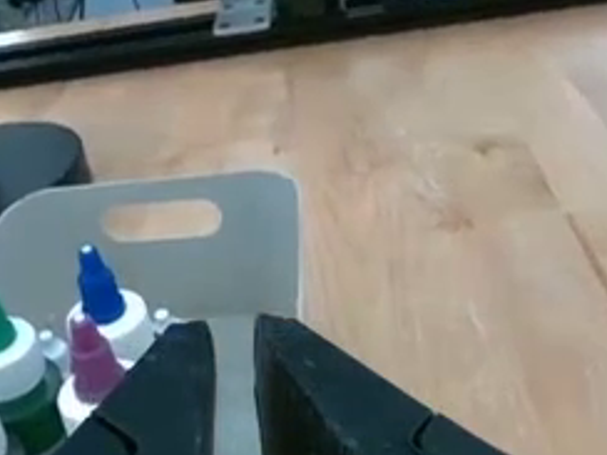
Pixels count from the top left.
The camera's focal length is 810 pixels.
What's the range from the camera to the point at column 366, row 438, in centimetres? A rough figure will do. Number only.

7

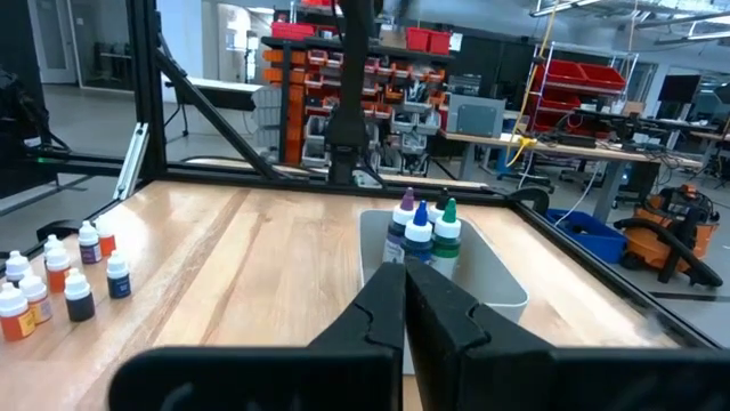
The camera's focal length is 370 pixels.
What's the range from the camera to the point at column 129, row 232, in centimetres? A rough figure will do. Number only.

50

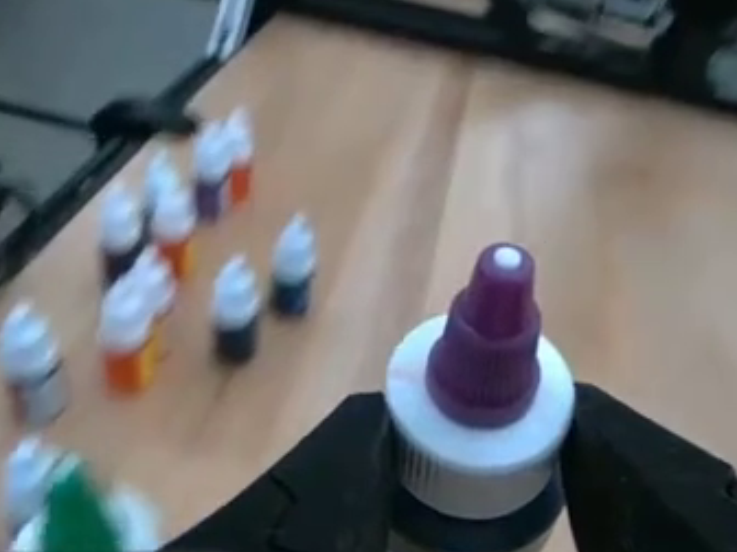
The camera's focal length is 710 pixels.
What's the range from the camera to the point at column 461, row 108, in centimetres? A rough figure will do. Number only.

54

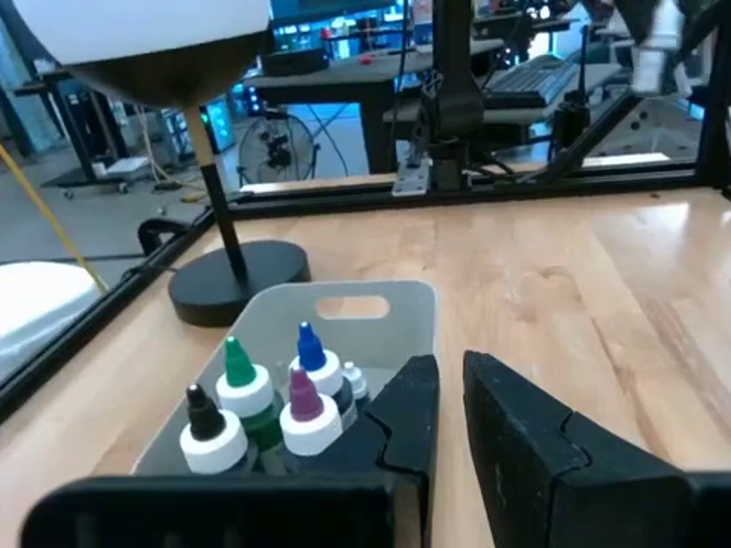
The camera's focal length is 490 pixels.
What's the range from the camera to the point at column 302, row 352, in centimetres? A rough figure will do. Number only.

26

